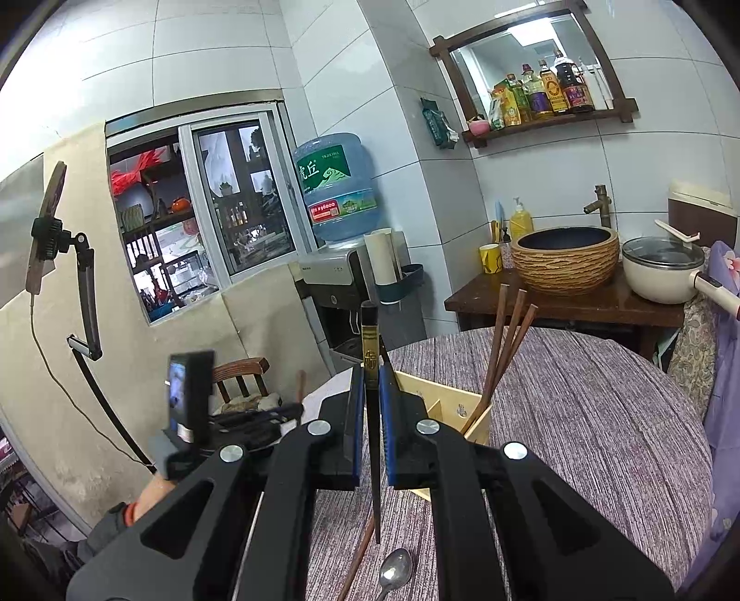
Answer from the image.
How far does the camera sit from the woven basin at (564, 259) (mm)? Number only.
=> 622
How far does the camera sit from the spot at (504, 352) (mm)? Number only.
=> 223
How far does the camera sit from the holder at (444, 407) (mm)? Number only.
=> 299
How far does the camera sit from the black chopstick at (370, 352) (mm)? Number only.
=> 110
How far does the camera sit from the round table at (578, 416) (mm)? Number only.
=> 322
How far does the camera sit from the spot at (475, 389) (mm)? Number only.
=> 483
